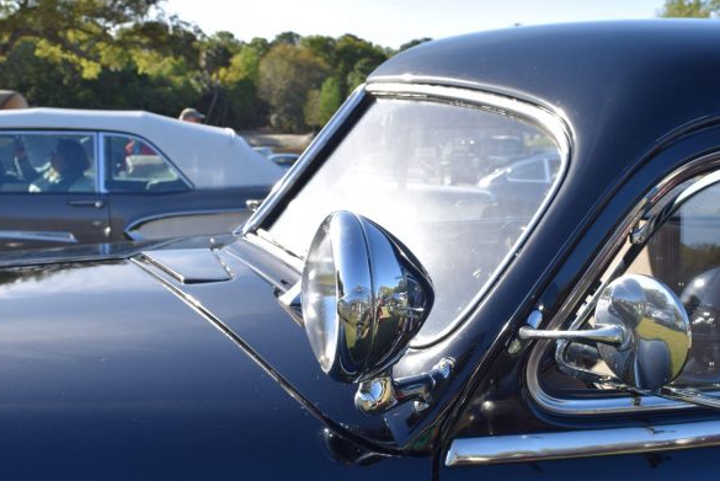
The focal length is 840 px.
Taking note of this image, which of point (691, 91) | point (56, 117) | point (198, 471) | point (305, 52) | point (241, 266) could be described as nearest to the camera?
point (198, 471)

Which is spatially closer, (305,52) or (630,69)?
(630,69)

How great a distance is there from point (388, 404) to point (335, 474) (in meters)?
0.13

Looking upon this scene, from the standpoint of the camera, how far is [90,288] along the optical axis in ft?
6.52

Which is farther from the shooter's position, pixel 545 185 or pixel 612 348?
pixel 545 185

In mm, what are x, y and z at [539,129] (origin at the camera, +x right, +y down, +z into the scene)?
(360, -222, 1676)

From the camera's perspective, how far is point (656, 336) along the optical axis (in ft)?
4.04

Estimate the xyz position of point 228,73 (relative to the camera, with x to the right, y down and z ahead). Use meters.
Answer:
(-7.29, -9.30, 47.23)

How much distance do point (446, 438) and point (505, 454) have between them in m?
0.09

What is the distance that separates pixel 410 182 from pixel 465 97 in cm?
39

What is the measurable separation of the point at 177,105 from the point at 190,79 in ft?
15.6

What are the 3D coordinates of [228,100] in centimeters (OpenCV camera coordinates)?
(-692, -739, 4481)

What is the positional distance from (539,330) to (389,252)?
11.0 inches

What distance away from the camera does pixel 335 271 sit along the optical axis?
1.25 m

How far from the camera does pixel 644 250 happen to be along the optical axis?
62.4 inches

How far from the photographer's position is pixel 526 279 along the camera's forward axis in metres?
1.39

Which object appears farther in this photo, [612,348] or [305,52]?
[305,52]

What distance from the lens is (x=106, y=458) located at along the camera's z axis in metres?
1.25

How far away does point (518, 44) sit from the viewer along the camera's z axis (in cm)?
195

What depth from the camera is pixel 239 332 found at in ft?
5.40

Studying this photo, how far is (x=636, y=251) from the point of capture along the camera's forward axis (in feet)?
4.65

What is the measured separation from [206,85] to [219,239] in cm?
4644

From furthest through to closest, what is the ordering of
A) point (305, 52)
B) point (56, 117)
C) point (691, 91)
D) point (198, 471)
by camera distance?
point (305, 52)
point (56, 117)
point (691, 91)
point (198, 471)
